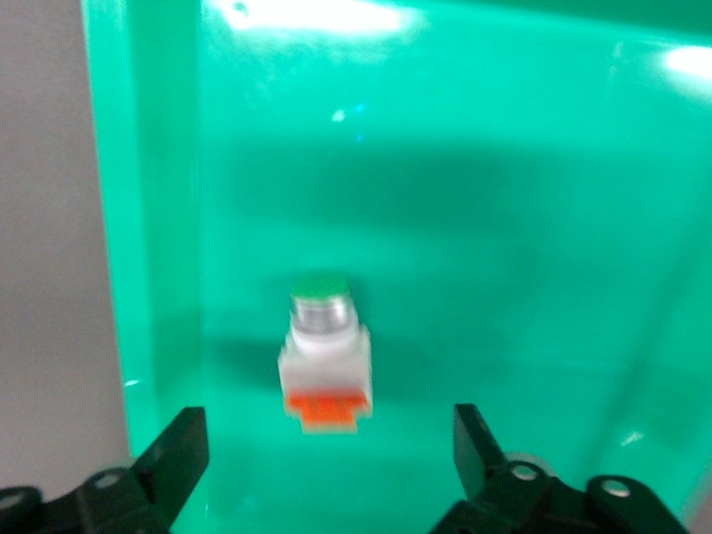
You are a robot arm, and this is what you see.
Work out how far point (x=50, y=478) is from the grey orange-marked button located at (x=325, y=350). 19.8 cm
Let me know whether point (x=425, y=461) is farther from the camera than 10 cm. yes
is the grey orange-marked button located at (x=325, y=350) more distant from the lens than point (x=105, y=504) yes
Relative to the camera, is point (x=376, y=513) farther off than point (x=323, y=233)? yes
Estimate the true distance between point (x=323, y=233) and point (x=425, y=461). 13.9 cm
